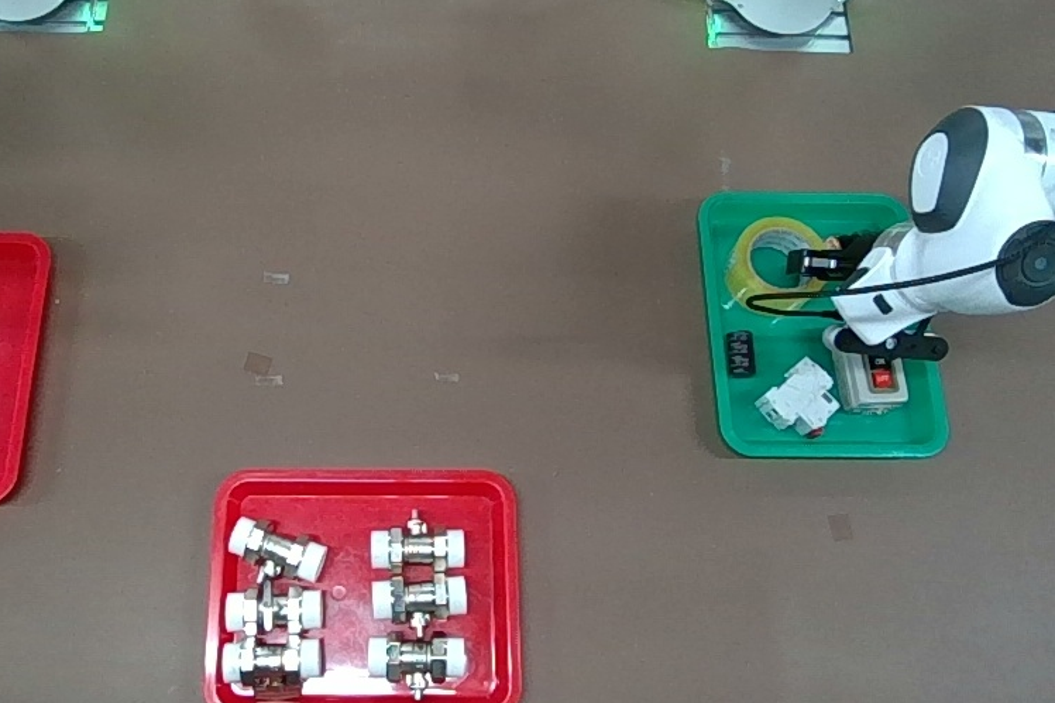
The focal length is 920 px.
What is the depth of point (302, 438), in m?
1.081
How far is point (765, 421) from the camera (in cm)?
108.2
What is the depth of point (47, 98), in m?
1.234
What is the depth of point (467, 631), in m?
1.007
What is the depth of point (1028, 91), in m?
1.230
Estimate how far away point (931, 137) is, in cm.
80.2
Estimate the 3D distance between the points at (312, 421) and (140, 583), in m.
0.263
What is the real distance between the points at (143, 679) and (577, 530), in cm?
50.6
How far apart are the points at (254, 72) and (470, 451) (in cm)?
58.9
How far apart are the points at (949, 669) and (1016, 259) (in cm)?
51.4
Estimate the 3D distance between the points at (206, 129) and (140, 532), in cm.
52.8
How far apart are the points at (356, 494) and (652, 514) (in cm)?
33.9
